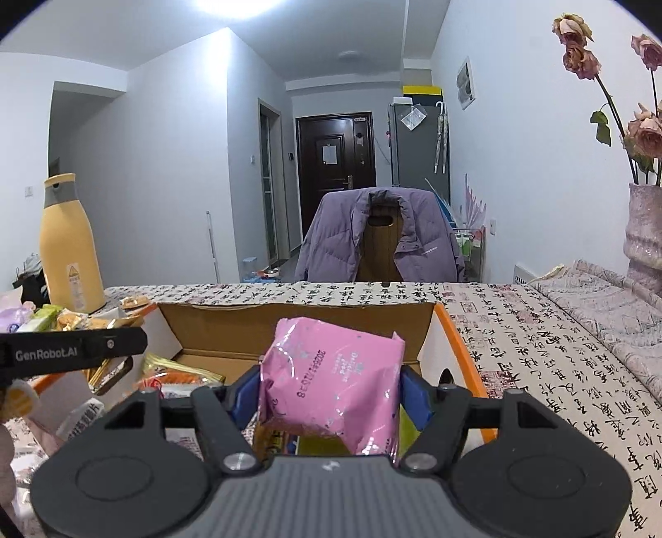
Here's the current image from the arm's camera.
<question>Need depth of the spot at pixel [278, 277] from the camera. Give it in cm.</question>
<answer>About 302.5 centimetres.</answer>
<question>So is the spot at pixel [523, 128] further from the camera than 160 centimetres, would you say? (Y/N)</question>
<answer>N.</answer>
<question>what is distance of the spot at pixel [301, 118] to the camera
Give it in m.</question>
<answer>Its depth is about 4.151 metres.</answer>
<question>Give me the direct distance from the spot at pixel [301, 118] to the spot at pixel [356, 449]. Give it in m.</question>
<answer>Looks like 4.965 metres.</answer>
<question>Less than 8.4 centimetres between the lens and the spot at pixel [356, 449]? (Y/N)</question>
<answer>N.</answer>
